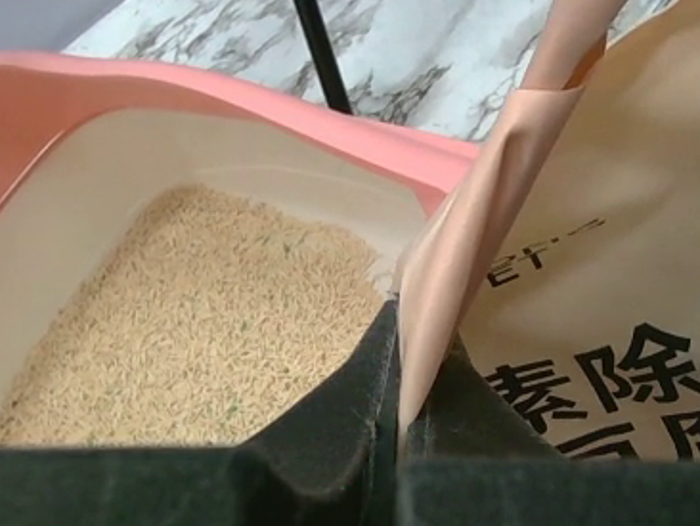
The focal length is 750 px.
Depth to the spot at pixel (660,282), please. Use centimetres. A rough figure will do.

14 centimetres

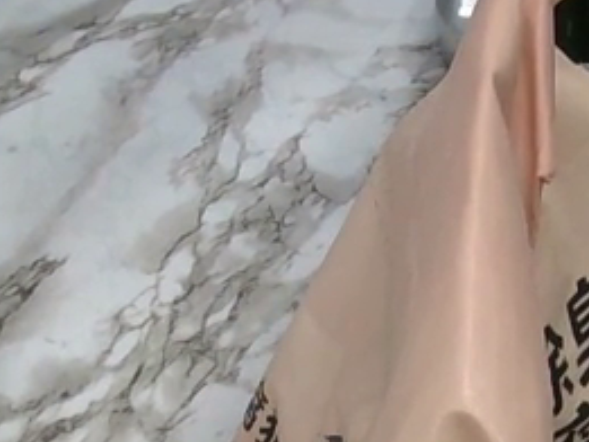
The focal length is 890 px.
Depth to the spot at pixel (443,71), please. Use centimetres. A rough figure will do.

57 centimetres

